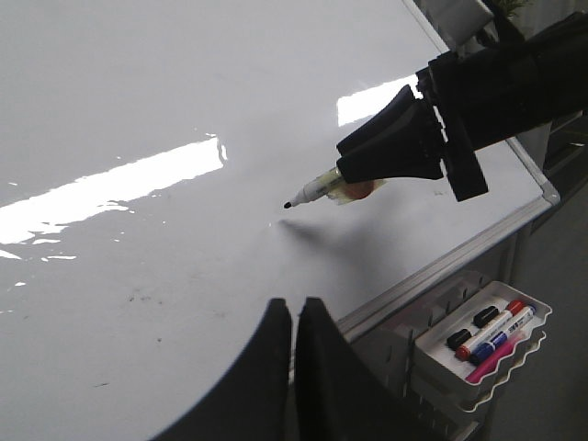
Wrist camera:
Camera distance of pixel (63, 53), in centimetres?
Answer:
Roughly 36.9 centimetres.
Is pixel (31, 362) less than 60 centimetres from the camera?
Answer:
Yes.
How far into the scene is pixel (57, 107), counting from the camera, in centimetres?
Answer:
Roughly 34.7 centimetres.
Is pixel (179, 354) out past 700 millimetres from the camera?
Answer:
No.
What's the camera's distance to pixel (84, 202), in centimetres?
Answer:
Roughly 32.5 centimetres.
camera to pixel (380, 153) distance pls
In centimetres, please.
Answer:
Roughly 32.5 centimetres.
